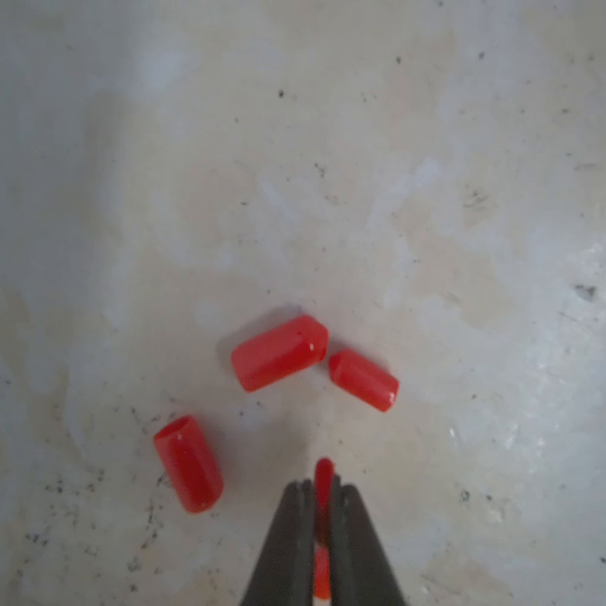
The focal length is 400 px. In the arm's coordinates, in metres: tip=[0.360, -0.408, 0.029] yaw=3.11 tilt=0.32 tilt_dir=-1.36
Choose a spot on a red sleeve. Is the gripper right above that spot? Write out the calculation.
Red sleeve: pixel (322, 471)
Where the gripper would land: (304, 489)
Error right in the image ≈ 0.003 m
Error up in the image ≈ -0.002 m
Image right, in the arm's axes = (cos(yaw), sin(yaw)) = (cos(3.11), sin(3.11)) = (-1.000, 0.032)
Image up, in the arm's axes = (-sin(yaw), cos(yaw)) = (-0.032, -1.000)
Move = error right × image right + error up × image up = 0.003 × (-1.000, 0.032) + (-0.002) × (-0.032, -1.000) = (-0.003, 0.002) m
Goal = tip + move = (0.360, -0.408) + (-0.003, 0.002) = (0.357, -0.406) m
Distance to move = √((-0.003)² + 0.002²) = 0.004 m
Lined up (within 0.02 m)? 0.004 < 0.02, so yes
